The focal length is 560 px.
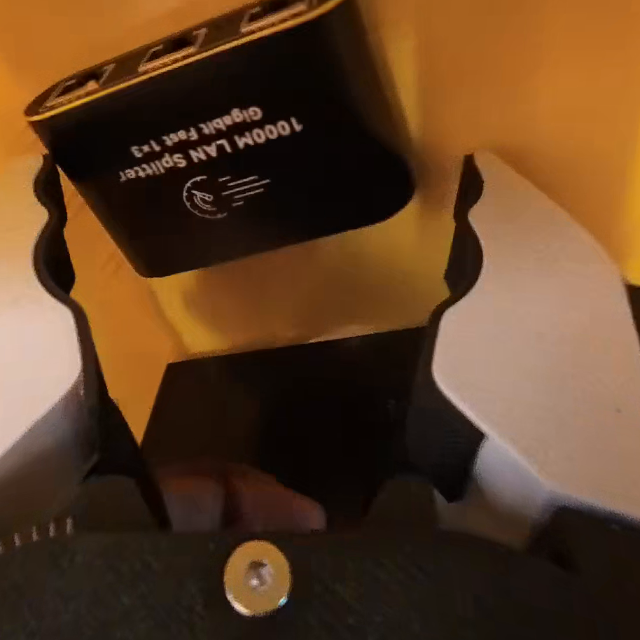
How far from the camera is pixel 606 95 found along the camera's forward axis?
125 mm

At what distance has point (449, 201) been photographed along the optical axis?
0.147m

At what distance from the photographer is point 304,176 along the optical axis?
0.385ft

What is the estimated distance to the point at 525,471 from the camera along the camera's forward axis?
2.73 inches

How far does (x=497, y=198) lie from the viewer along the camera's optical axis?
10.6cm

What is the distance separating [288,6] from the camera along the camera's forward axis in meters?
0.098

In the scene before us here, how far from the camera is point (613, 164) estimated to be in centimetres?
13.9

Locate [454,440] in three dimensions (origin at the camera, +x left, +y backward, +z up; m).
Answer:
(-0.016, -0.076, -0.013)

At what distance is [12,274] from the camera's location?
3.29 inches

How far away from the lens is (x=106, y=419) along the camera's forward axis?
0.440 ft
